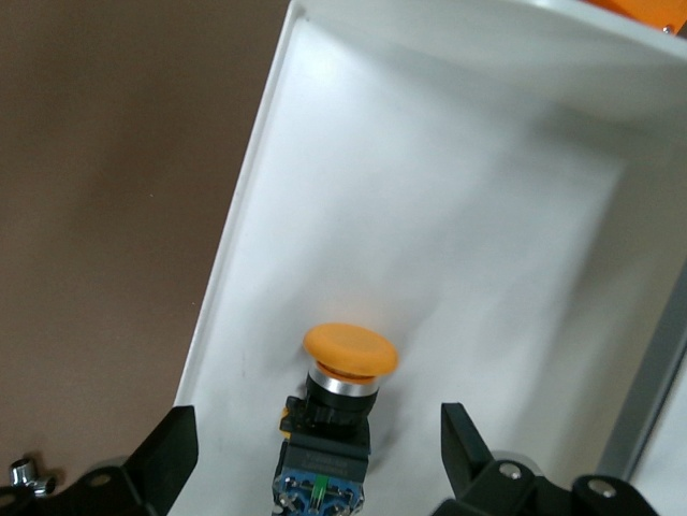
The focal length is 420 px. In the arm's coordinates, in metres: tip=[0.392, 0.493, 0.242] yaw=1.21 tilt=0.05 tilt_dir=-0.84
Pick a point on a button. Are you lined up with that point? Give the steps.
Button: at (335, 413)
Where the gripper would land: (318, 411)
Offset right in the image ≈ 0.007 m
Offset up in the image ≈ 0.004 m
Image right, in the arm's axes = (cos(yaw), sin(yaw)) = (cos(1.21), sin(1.21)) = (0.353, 0.936)
Image up, in the arm's axes = (-sin(yaw), cos(yaw)) = (-0.936, 0.353)
Move = offset right * image right + offset up * image up = 0.007 * (0.353, 0.936) + 0.004 * (-0.936, 0.353) = (-0.001, 0.008) m
Target = tip + move = (0.392, 0.493) + (-0.001, 0.008) = (0.391, 0.501) m
Length of the move = sqrt((-0.001)^2 + 0.008^2) = 0.008 m
Lined up (within 0.02 m)? 0.008 < 0.02, so yes
